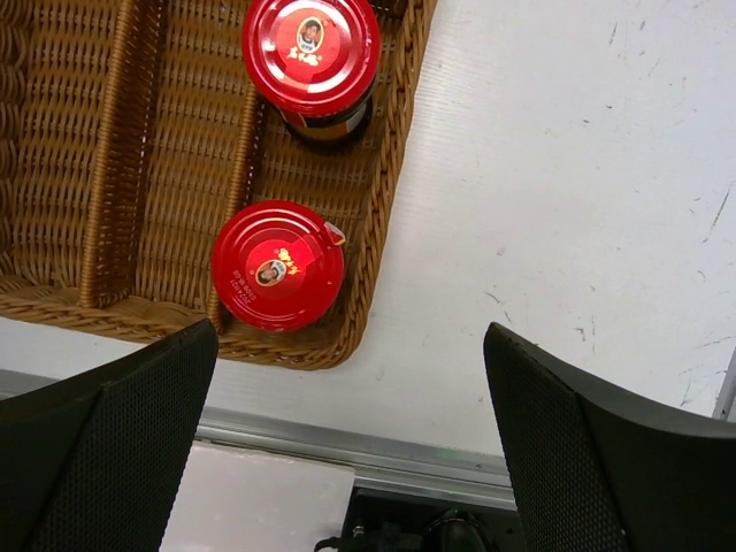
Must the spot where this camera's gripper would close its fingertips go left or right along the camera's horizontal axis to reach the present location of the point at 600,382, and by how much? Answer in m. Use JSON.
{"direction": "right", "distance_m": 0.056}

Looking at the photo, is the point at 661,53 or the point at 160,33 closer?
the point at 160,33

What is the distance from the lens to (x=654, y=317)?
39.3 cm

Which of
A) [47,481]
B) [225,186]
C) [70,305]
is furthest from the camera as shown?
[225,186]

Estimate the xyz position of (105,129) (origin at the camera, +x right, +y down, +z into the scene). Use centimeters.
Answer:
(-17.0, -9.9, 28.7)

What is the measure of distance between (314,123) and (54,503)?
0.20m

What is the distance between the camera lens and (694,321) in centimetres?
39.5

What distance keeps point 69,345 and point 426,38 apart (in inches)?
14.24

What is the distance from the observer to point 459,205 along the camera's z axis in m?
0.37

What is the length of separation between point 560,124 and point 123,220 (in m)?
0.35

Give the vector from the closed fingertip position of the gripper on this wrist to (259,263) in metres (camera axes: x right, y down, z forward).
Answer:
(-0.047, -0.026, 0.073)

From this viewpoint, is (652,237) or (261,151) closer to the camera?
(261,151)

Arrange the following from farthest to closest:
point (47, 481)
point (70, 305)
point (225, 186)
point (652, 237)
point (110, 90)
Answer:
point (652, 237), point (225, 186), point (70, 305), point (110, 90), point (47, 481)

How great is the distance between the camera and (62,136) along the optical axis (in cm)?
33.6

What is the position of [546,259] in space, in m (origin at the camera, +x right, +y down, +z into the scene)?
(0.151, -0.020, 0.379)

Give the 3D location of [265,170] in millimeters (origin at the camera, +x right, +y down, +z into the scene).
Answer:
(-80, -87, 348)

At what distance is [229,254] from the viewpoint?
0.728ft

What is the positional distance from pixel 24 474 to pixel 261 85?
191 mm

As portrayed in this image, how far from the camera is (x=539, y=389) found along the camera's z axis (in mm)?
102

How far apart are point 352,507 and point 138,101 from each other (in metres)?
0.37

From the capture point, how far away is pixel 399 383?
390 millimetres

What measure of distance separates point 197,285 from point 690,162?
1.380ft

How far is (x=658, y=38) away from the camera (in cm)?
35.6

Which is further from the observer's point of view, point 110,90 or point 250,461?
point 250,461

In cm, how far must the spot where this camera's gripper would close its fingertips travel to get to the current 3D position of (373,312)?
23.0

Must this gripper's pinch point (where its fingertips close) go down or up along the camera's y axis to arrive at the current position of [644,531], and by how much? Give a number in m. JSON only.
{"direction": "down", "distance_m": 0.021}

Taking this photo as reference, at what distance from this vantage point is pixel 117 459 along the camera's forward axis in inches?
3.60
